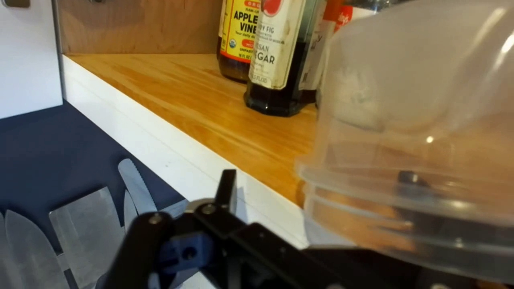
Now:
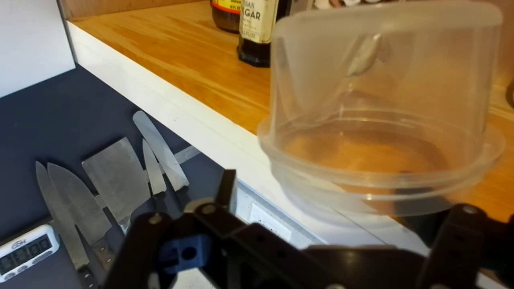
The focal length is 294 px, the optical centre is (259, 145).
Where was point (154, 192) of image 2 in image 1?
hidden
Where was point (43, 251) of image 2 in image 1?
out of view
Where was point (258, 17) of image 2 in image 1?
[271, 61]
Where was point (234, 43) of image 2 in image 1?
[240, 90]
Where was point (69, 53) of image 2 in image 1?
[58, 88]
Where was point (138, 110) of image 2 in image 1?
[125, 157]
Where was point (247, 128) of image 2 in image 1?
[256, 177]
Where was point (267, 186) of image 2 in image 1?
hidden
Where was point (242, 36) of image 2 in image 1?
[252, 81]
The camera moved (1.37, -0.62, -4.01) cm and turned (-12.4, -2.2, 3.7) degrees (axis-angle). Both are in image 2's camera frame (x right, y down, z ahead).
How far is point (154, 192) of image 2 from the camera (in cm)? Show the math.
In image 1: hidden, so can't triangulate
Depth ≈ 59.8 cm
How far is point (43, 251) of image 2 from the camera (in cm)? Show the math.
In image 1: out of view, so can't triangulate
Depth ≈ 43.4 cm
